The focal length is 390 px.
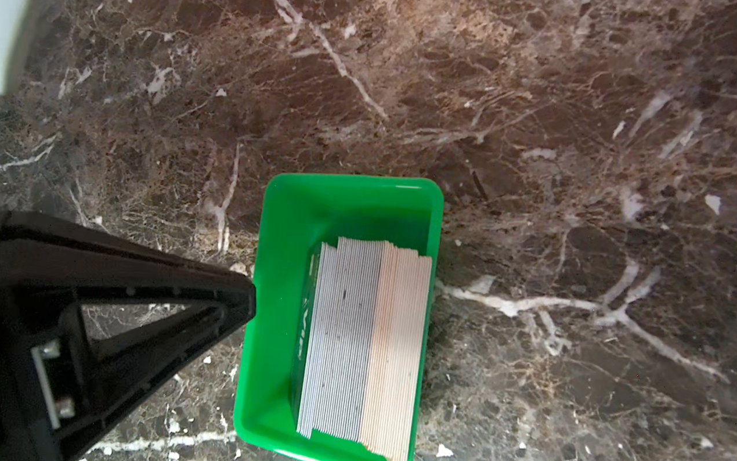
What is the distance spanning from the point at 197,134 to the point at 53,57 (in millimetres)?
198

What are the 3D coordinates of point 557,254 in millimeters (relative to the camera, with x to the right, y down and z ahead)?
(93, 12, 194)

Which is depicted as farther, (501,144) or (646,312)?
(501,144)

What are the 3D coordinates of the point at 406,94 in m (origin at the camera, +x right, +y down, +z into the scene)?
(0.022, -0.072, 0.237)

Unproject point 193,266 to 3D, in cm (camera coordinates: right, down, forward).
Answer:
(-6.7, 1.4, 14.6)

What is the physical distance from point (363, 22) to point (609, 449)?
254 mm

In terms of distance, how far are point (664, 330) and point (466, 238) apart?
95 millimetres

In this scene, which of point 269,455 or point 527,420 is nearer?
point 527,420

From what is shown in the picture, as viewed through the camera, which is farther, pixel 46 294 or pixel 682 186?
pixel 682 186

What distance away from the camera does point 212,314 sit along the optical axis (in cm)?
14.7

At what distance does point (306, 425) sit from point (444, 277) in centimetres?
10.0

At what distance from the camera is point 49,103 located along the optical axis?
35.7 centimetres

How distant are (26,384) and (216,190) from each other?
0.607ft

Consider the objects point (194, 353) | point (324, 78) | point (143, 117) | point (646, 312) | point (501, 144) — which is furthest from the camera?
point (143, 117)

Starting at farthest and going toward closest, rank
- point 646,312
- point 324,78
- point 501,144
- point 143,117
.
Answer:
point 143,117, point 324,78, point 501,144, point 646,312

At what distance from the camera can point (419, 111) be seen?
23.2cm

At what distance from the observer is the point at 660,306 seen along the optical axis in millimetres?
177

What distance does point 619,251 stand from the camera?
0.186 metres

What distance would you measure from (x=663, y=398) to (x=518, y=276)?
0.254 feet

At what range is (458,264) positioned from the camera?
0.210 metres

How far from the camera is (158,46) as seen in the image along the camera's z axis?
317 millimetres

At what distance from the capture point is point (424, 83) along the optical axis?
0.767 feet

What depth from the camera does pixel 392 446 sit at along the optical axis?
0.525ft
